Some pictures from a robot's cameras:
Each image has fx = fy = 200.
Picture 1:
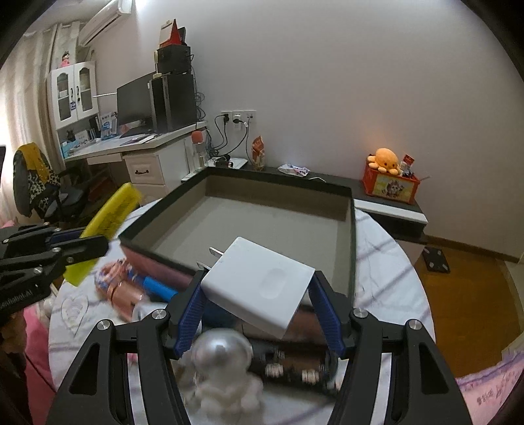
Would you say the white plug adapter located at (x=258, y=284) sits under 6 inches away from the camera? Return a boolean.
True

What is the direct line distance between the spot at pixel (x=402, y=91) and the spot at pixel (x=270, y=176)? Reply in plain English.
Just about 45.2 inches.

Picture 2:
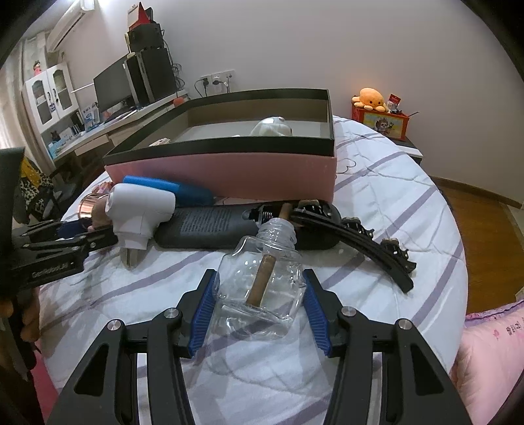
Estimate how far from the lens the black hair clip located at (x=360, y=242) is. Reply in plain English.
4.3 inches or so.

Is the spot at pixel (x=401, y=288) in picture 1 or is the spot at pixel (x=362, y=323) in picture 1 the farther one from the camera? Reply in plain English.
The spot at pixel (x=401, y=288) in picture 1 is the more distant one.

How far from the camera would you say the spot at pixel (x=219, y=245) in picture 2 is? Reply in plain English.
The camera is 5.4 inches from the spot at pixel (x=219, y=245) in picture 2.

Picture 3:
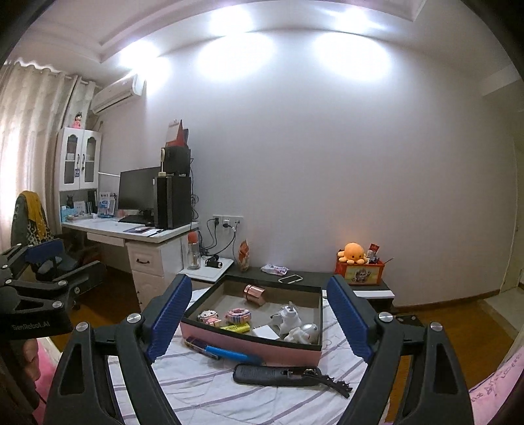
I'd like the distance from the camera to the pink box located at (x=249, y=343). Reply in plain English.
That's 12.1 inches.

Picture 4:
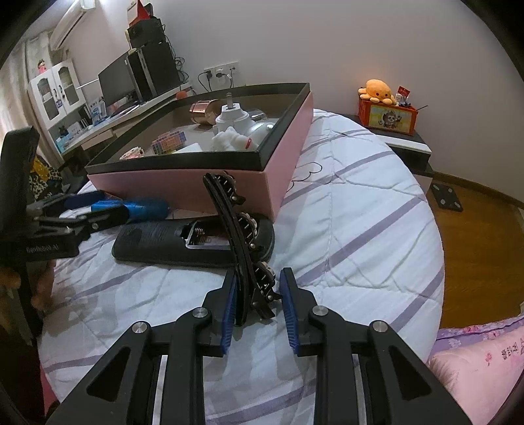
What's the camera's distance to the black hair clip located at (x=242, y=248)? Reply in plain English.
The depth is 4.1 inches.

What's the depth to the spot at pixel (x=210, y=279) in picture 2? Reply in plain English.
Roughly 4.0 inches from the viewpoint.

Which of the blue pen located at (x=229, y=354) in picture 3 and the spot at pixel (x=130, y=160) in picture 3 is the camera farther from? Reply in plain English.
the spot at pixel (x=130, y=160) in picture 3

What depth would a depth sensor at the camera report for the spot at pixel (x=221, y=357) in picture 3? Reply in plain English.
Around 12.2 inches.

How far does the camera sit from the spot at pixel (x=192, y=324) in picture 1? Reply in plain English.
3.2 inches, roughly.

